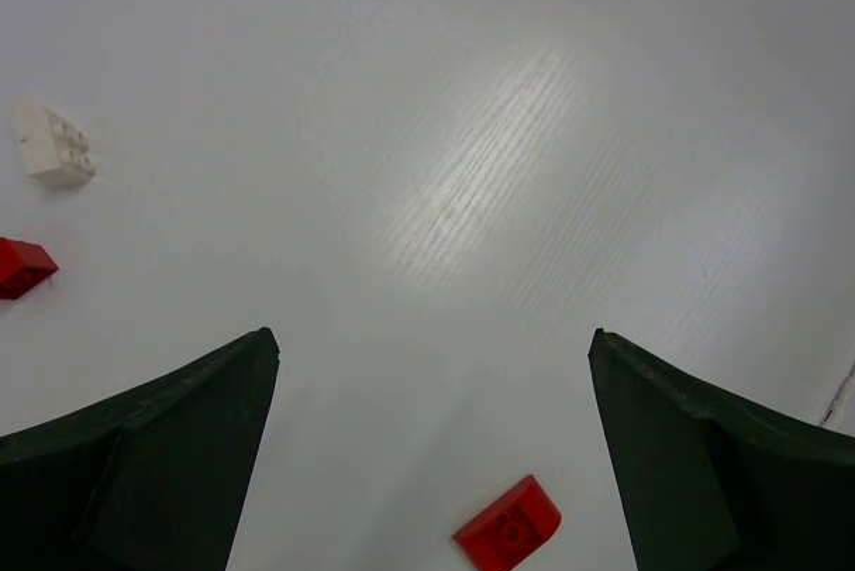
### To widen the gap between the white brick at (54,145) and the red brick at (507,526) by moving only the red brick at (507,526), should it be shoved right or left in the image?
right

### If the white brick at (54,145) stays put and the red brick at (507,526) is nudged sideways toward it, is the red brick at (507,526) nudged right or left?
left

